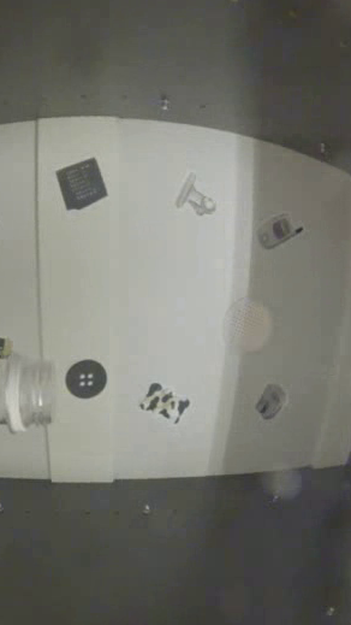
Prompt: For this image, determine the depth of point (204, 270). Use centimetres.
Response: 35.1 centimetres

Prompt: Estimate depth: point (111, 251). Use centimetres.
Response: 32.2 centimetres

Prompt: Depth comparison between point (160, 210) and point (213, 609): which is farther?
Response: Point (160, 210)

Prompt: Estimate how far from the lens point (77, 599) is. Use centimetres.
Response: 21.7 centimetres

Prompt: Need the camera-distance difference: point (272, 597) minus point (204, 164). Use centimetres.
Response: -9.0 centimetres

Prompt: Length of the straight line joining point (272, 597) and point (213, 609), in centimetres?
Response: 6.0 centimetres

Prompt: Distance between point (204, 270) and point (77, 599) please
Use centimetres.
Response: 30.2 centimetres

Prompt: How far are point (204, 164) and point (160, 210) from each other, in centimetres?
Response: 6.5 centimetres

